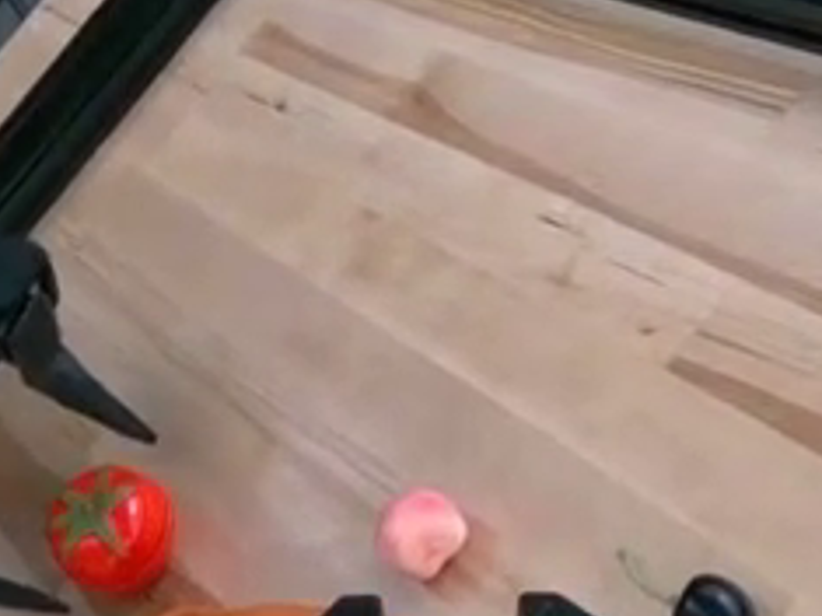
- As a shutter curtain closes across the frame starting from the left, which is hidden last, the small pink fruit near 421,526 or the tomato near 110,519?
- the small pink fruit
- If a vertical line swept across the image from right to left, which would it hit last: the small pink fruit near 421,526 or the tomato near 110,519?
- the tomato
